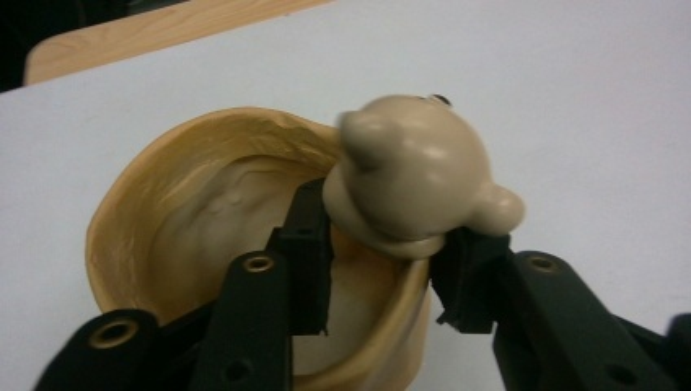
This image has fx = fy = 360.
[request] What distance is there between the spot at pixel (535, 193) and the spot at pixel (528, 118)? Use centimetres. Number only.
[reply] 4.9
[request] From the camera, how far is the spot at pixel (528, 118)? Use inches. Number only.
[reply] 7.6
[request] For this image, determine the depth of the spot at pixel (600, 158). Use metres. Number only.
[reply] 0.176
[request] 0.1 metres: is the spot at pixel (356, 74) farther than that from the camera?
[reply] yes
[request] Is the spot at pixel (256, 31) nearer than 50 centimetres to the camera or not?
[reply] yes
